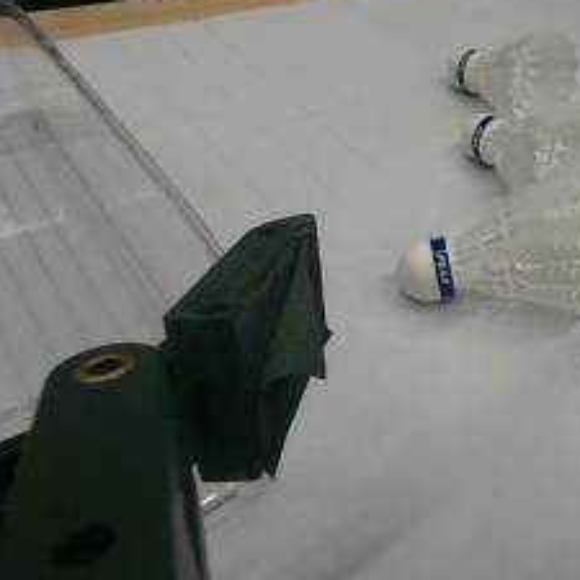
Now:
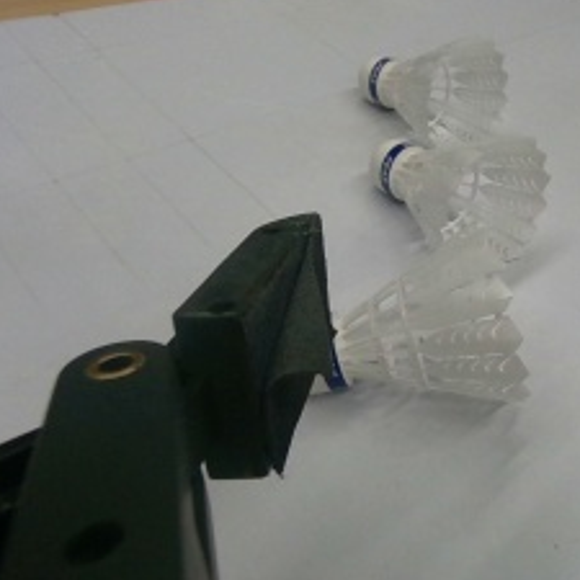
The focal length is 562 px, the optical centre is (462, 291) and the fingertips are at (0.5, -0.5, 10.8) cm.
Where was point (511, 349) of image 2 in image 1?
out of view
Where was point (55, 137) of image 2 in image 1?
[207, 112]
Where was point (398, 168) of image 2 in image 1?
[487, 136]
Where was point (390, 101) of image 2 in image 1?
[475, 86]
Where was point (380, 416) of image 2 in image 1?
[479, 322]
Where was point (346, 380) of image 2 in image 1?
[455, 289]
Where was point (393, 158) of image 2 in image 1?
[483, 127]
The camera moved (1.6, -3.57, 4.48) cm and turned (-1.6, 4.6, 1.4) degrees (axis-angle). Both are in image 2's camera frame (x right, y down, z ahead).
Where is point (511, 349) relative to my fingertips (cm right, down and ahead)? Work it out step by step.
Same point in image 1: out of view, so can't triangulate
Depth ≈ 16.2 cm
Right of the camera = (x - centre x) · depth / focal length = (511 - 462) · 16.2 / 562 = 1.4 cm
Down from the camera = (y - centre y) · depth / focal length = (349 - 291) · 16.2 / 562 = 1.7 cm
Offset = (right, down, depth) - fingertips = (1.4, 1.7, 16.2) - (0.5, -0.5, 10.8) = (0.9, 2.2, 5.4) cm
Is that point where the fingertips would close? no
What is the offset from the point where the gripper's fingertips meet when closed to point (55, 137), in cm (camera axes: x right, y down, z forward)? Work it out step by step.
Same point in image 1: (207, 112)
Lens distortion: small
Without the rotation = (207, 112) rotated by (1.6, -4.6, -1.4) degrees = (143, 94)
Shift in x = 143 - 55 = 88 px
Pixels from centre = 143 - 462 = -319 px
Depth = (focal length · move right - pixels from centre · move ahead) / shift = (562 · 1.6 - (-319) · 4.48) / 88 = (899.2 - (-1429.12)) / 88 = 2328.32 / 88 = 26.5 cm
Right of the camera ≈ -19.4 cm
Down from the camera ≈ -7.4 cm
Offset = (right, down, depth) - fingertips = (-19.4, -7.4, 26.5) - (0.5, -0.5, 10.8) = (-19.9, -6.9, 15.7) cm
Is that point where the fingertips would close? no
